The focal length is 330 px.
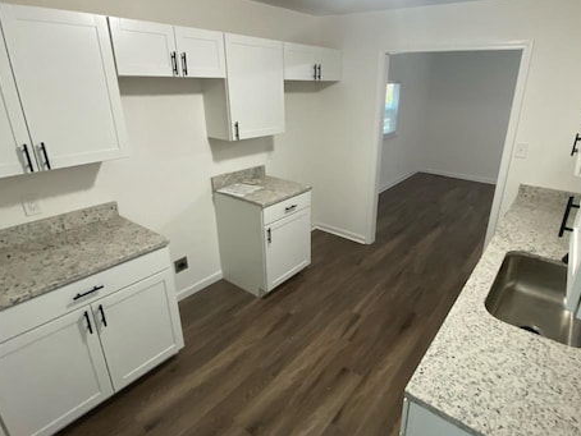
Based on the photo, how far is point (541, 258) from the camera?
1.65 meters

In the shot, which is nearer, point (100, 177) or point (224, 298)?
point (100, 177)

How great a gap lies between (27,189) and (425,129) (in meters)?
6.04

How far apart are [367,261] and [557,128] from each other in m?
2.01

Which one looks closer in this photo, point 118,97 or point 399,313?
point 118,97

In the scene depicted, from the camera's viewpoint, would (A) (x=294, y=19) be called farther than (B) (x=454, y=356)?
Yes

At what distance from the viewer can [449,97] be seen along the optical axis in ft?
18.8

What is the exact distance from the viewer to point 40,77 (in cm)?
169

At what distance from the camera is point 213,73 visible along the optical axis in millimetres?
2321

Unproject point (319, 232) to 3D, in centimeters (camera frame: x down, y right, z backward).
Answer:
(16, 38, -413)

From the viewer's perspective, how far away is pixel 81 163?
1.89 metres

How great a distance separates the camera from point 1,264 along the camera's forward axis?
6.10 feet

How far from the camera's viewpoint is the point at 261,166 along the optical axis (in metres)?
3.26

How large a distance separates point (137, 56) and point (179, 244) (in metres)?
1.45

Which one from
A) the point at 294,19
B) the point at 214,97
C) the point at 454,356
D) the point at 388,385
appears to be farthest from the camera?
the point at 294,19

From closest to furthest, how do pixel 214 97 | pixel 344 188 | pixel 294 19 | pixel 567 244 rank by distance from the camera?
pixel 567 244
pixel 214 97
pixel 294 19
pixel 344 188

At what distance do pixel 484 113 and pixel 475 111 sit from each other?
0.49 ft

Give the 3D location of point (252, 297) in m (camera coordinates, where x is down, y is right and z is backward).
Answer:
(0.68, -0.31, -2.99)

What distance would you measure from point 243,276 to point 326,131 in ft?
5.99

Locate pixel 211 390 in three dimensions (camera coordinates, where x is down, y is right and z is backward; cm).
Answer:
(104, -46, -214)

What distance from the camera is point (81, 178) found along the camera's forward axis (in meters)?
2.19

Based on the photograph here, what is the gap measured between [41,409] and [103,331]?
41cm

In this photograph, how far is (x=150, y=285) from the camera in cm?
206
